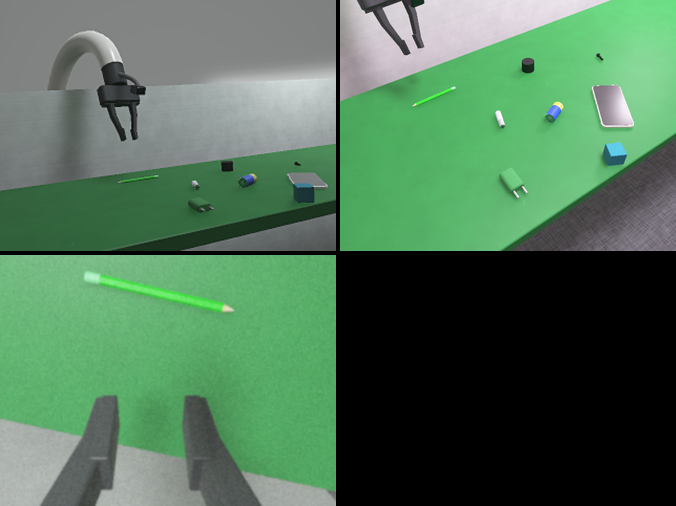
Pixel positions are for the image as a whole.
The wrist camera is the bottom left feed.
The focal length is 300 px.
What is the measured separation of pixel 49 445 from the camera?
1.834 ft

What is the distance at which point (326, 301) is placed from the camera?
255 mm

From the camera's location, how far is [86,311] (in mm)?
241

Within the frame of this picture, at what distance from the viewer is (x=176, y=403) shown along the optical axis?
0.897ft

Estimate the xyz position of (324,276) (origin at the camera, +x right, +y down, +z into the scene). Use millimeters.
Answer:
(130, -88, 248)

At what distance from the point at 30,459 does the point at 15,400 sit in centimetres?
29.1

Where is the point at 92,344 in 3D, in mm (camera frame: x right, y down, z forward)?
(-65, -31, 250)

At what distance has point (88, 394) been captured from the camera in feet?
0.87

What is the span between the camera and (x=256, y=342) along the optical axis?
0.26 m

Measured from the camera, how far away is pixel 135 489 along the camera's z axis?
516 mm

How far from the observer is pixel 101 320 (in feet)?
0.80
